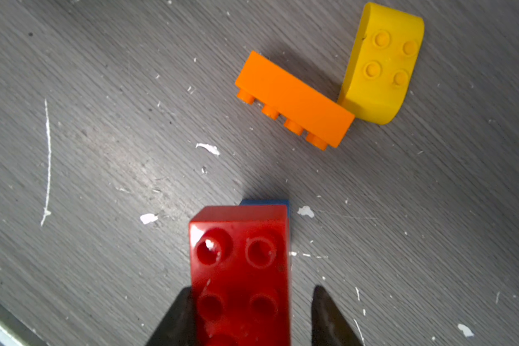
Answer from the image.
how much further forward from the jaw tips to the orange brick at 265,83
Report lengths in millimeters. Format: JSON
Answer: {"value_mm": 77}
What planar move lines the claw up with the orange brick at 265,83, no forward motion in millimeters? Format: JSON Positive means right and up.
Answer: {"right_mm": 2, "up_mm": 48}
